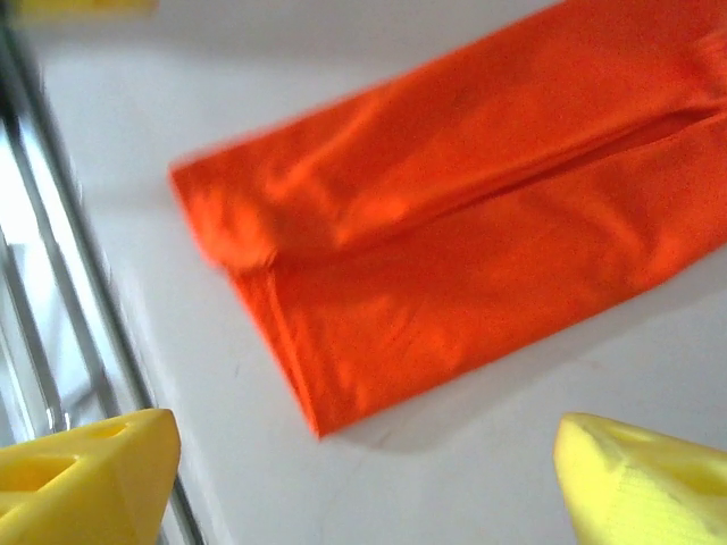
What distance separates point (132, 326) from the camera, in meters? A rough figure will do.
~0.28 meters
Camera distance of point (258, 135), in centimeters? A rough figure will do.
~31 centimeters
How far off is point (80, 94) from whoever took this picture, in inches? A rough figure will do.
~13 inches
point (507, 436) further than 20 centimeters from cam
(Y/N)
Y
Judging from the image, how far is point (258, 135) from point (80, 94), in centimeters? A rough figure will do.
~14 centimeters
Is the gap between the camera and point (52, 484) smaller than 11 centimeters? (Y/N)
Y
